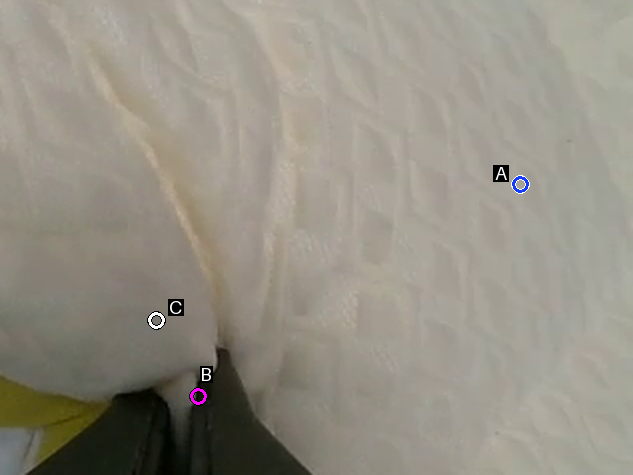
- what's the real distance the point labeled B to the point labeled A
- 0.185m.
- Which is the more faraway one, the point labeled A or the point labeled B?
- The point labeled A.
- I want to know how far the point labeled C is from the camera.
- 0.125m.
